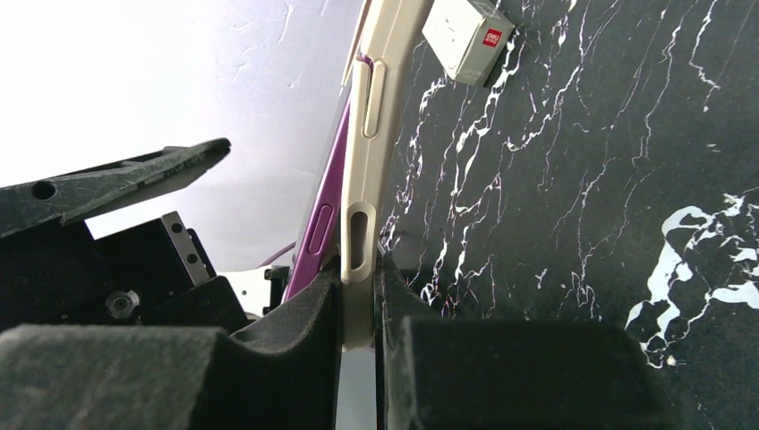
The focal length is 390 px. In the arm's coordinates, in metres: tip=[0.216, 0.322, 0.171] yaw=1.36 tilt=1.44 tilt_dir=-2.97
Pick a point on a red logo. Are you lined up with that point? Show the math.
Red logo: pixel (494, 35)
Where the gripper would land if lowered vertically: (642, 279)
Gap right in the image ~ -0.063 m
Gap up in the image ~ 0.202 m
Image right, in the arm's axes = (cos(yaw), sin(yaw)) = (cos(1.36), sin(1.36)) = (0.209, 0.978)
Image up, in the arm's axes = (-sin(yaw), cos(yaw)) = (-0.978, 0.209)
Move = gap right * image right + gap up * image up = -0.063 * (0.209, 0.978) + 0.202 * (-0.978, 0.209) = (-0.211, -0.019) m
Target = tip + move = (0.216, 0.322) + (-0.211, -0.019) = (0.005, 0.303) m
Distance to move = sqrt((-0.211)**2 + (-0.019)**2) = 0.212 m
Lined up (within 0.02 m)? 0.212 >= 0.02, so no
